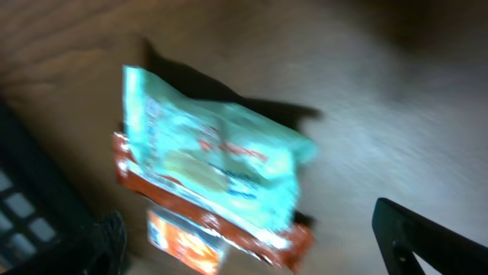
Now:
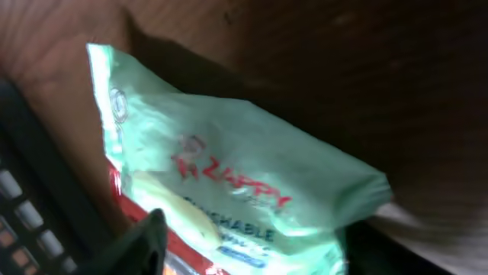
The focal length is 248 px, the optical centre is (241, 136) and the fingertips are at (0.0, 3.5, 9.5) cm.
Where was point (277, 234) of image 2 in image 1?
[262, 178]
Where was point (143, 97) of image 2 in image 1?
[174, 103]
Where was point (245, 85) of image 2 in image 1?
[237, 95]
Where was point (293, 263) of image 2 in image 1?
[271, 194]
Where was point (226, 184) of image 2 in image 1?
[232, 153]
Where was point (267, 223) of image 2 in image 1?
[256, 173]
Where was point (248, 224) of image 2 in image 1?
[246, 175]
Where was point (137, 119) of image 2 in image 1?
[170, 118]
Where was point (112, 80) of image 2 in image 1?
[147, 92]
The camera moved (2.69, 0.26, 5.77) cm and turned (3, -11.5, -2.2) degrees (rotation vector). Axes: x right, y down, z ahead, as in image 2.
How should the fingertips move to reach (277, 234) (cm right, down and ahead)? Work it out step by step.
Match in image 1: (262, 178)
Lens distortion: small
With the camera's turn undone = (262, 178) rotated by (-3, 11.5, 2.2) degrees = (312, 195)
Parallax in y = 195 − 234 = -39 px
Pixels from centre = 195 − 136 = 59 px
Depth = (focal length × move down − pixels from centre × move ahead) / parallax = (248 × 0.26 − 59 × 5.77) / (-39) = (64.48 − 340.43) / (-39) = -275.95 / (-39) = 7.1 cm
Right of the camera = (x − centre x) × depth / focal length = (277 − 241) × 7.1 / 248 = 1.0 cm
Down from the camera = (y − centre y) × depth / focal length = (234 − 136) × 7.1 / 248 = 2.8 cm
From the fingertips = (right, down, depth) − fingertips = (1.0, 2.8, 7.1) − (0.0, 3.5, 9.5) = (1.0, -0.7, -2.4) cm
If I closed now, would that point be between the fingertips? maybe
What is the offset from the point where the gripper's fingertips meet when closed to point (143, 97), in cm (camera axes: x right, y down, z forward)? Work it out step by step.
Match in image 1: (174, 103)
Lens distortion: small
With the camera's turn undone = (174, 103) rotated by (-3, 11.5, 2.2) degrees = (227, 116)
Parallax in x = 227 − 143 = 84 px
Pixels from centre = 227 − 241 = -14 px
Depth = (focal length × move right − pixels from centre × move ahead) / parallax = (248 × 2.69 − (-14) × 5.77) / 84 = (667.12 − (-80.78)) / 84 = 747.9 / 84 = 8.9 cm
Right of the camera = (x − centre x) × depth / focal length = (143 − 241) × 8.9 / 248 = -3.5 cm
Down from the camera = (y − centre y) × depth / focal length = (97 − 136) × 8.9 / 248 = -1.4 cm
From the fingertips = (right, down, depth) − fingertips = (-3.5, -1.4, 8.9) − (0.0, 3.5, 9.5) = (-3.5, -4.9, -0.6) cm
If I closed now, would that point be between the fingertips? no
